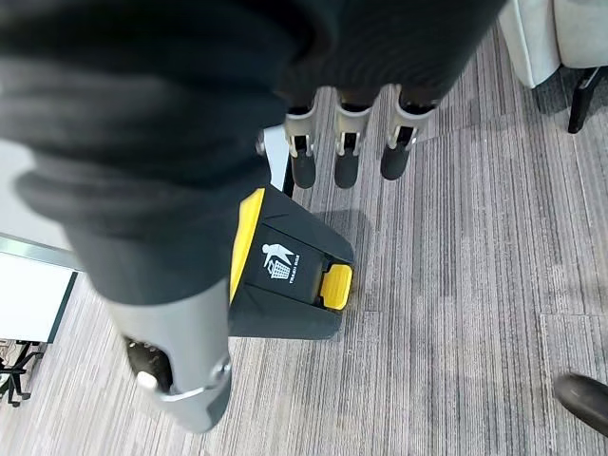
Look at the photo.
Along the optical axis, what's the offset from the point at column 201, row 187 to the point at column 516, row 97? -> 66.1 cm
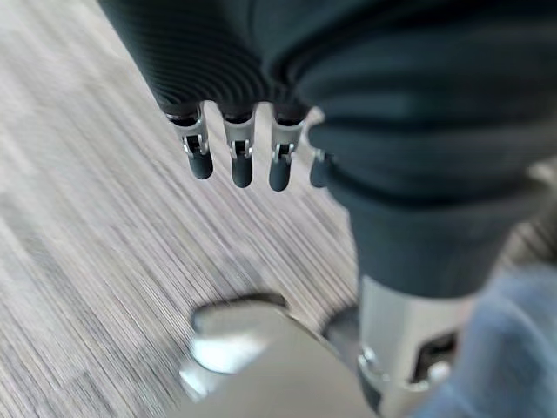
Along the optical axis, what's the offset from the point at column 468, row 48 to the point at column 132, row 342? -> 48.1 cm
